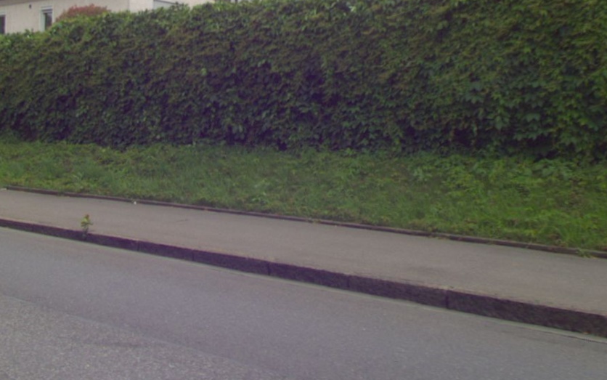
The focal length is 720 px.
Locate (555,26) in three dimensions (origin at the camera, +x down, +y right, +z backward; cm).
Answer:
(-223, 347, -1061)

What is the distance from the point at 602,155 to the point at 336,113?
13.3ft

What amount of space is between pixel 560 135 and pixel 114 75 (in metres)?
9.20

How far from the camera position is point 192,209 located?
1142 centimetres

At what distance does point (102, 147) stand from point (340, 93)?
6188 millimetres

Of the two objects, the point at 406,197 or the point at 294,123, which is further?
the point at 294,123

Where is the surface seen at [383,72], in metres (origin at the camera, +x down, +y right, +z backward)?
(-1.87, 1.29, -12.04)

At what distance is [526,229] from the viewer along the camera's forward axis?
9033 mm

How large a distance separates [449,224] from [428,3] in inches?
152

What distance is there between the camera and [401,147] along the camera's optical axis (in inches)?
465

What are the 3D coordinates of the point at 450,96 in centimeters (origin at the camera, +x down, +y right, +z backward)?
(-138, 217, -1127)

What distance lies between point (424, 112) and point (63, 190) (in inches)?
264

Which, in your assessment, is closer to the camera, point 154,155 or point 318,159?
point 318,159

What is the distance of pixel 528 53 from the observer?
1074 cm

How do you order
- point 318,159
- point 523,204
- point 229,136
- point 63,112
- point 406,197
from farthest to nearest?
point 63,112
point 229,136
point 318,159
point 406,197
point 523,204

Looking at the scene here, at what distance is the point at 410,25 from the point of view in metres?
11.7

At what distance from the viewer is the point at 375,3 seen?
39.4 ft

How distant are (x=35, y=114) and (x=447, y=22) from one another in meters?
10.8

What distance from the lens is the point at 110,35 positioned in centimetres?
1564

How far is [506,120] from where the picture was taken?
35.7 feet

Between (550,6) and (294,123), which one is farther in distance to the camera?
(294,123)

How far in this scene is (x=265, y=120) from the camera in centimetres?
1335

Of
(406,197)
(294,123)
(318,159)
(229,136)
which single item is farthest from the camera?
(229,136)
